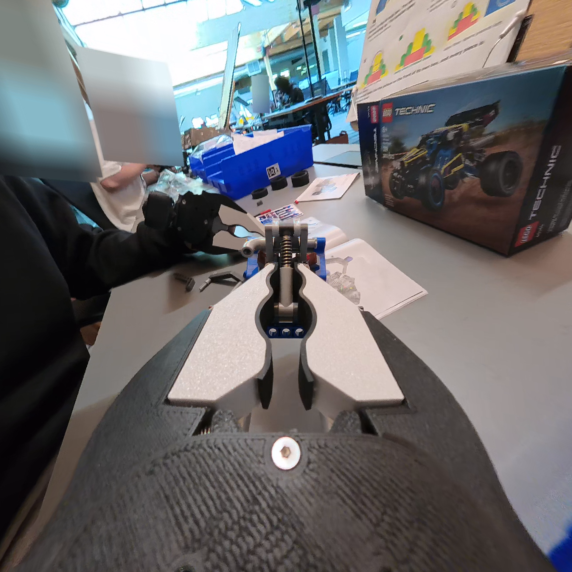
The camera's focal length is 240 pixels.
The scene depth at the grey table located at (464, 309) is 7.8 inches.
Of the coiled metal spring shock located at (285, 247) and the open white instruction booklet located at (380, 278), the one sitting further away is the open white instruction booklet.
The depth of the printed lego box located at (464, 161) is 9.0 inches.
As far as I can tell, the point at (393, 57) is 15.7 inches from the camera.
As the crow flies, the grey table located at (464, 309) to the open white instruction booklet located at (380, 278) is 3.0 inches.
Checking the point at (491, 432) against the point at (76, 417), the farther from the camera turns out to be the point at (76, 417).
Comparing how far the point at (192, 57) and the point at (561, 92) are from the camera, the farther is the point at (192, 57).
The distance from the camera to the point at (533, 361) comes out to 6.1 inches.
